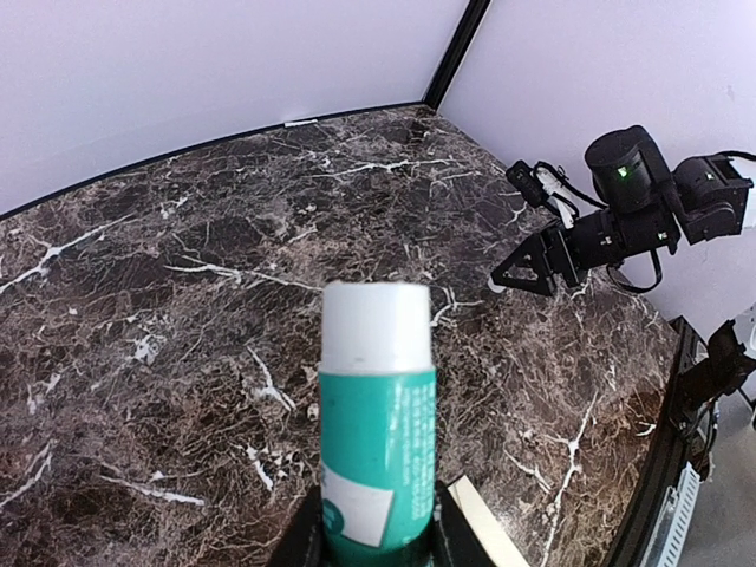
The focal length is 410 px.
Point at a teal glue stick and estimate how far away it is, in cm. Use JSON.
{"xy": [376, 366], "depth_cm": 7.1}
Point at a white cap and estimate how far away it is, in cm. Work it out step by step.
Pixel: (376, 324)
Endpoints: (323, 328), (429, 328)
Span in pixels = 429 - 323 = 106 px
Physical span ~ 2.0 cm
Distance = focal length * physical span / span in pixels = 410 * 2.0 / 106 = 7.7 cm
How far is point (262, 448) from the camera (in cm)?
30.2
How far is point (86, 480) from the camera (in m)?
0.23
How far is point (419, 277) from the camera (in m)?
0.48
